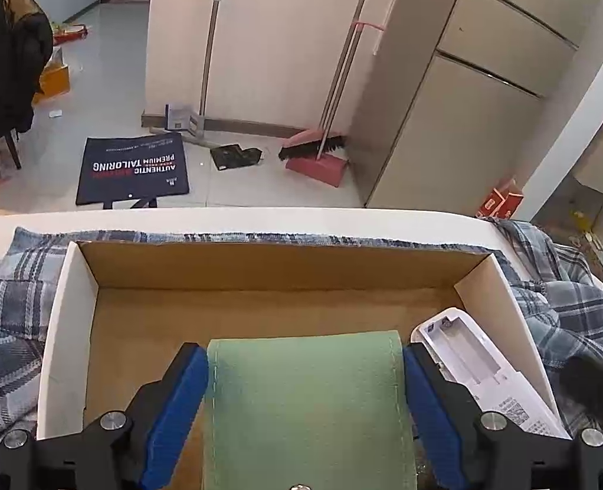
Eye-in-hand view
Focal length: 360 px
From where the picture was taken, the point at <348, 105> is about 151 cm away.
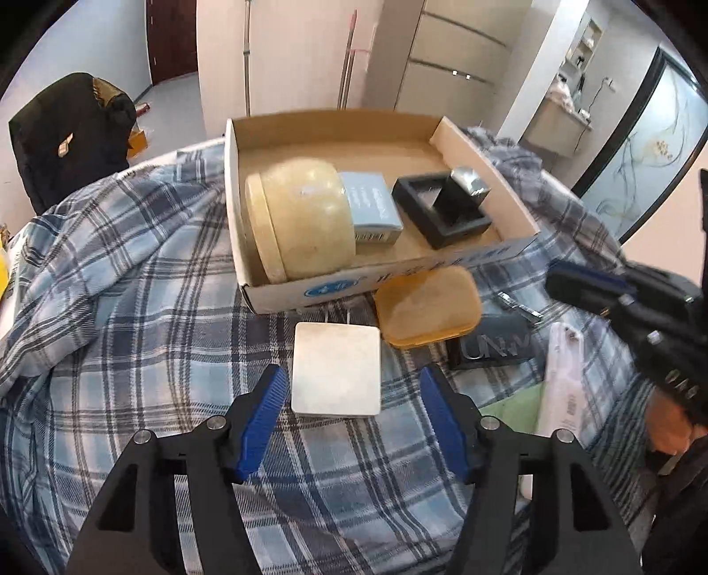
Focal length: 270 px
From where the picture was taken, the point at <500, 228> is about 23 cm away.
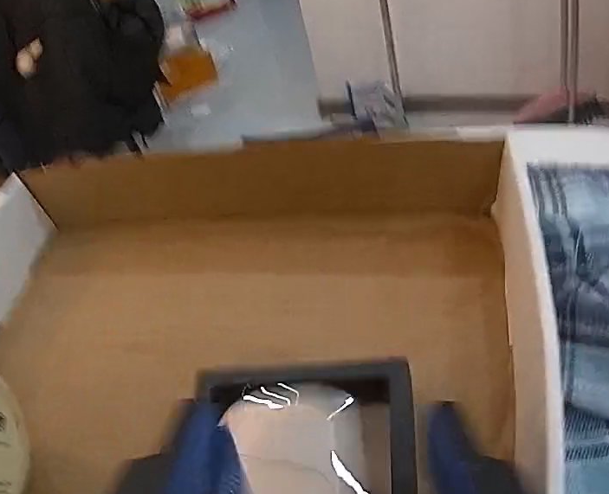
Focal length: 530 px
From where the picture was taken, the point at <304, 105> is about 183 cm away.
